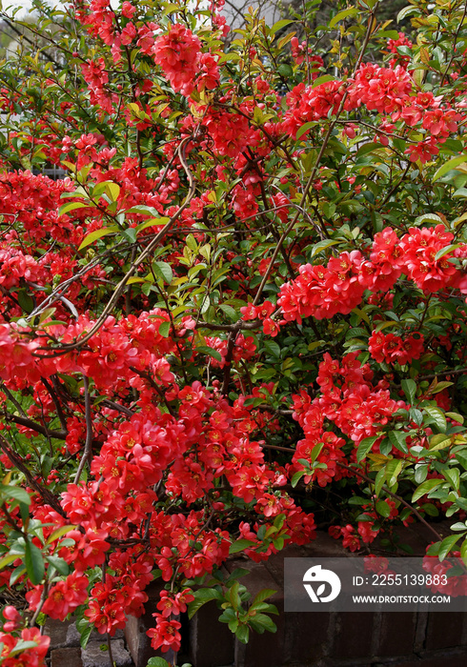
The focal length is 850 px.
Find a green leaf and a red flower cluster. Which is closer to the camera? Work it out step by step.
Green leaf: at (33, 563), depth ≈ 80.4 cm
Red flower cluster: at (178, 57), depth ≈ 114.9 cm
Comparison: 80.4 < 114.9
Closer: green leaf
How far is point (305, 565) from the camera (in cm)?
124.1
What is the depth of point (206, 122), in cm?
121.7
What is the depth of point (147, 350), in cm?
106.5
